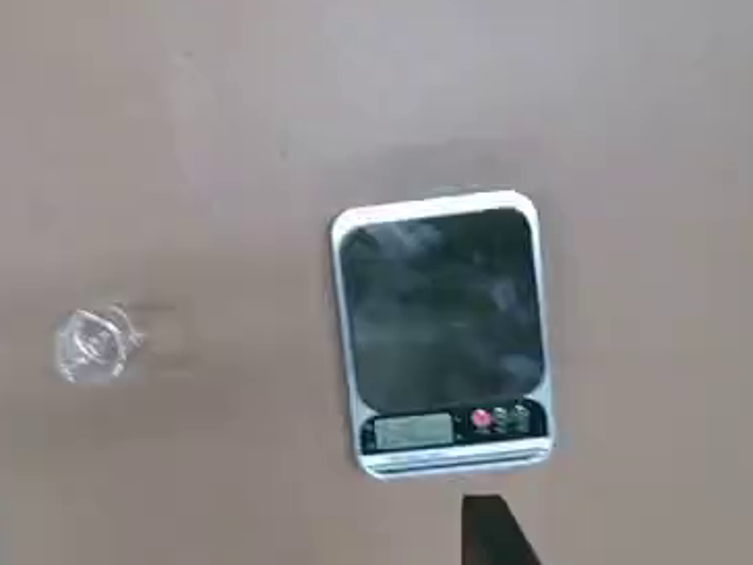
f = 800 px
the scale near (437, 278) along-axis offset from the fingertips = 0.420m
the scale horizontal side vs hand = Right
